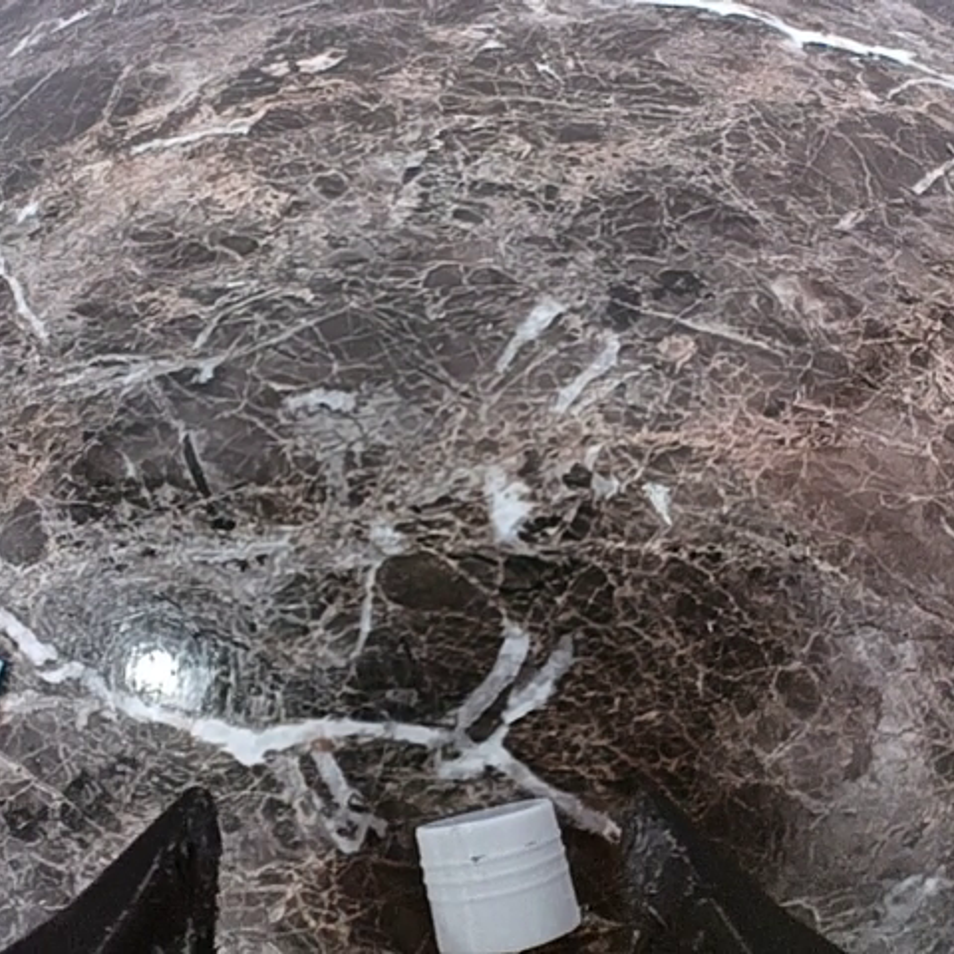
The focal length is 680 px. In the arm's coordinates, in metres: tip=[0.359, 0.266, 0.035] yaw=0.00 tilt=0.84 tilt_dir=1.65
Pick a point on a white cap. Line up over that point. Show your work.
White cap: pixel (497, 869)
Where the gripper would land: (426, 817)
Gap right in the image ≈ 0.011 m
Gap up in the image ≈ -0.008 m
Image right, in the arm's axes = (cos(yaw), sin(yaw)) = (cos(0.00), sin(0.00)) = (1.000, 0.000)
Image up, in the arm's axes = (-sin(yaw), cos(yaw)) = (0.000, 1.000)
Move = gap right × image right + gap up × image up = 0.011 × (1.000, 0.000) + (-0.008) × (0.000, 1.000) = (0.011, -0.008) m
New position = tip + move = (0.359, 0.266) + (0.011, -0.008) = (0.370, 0.258) m
Length of the move = √(0.011² + (-0.008)²) = 0.014 m
Lined up already (within 0.02 m)? 0.014 < 0.02, so yes
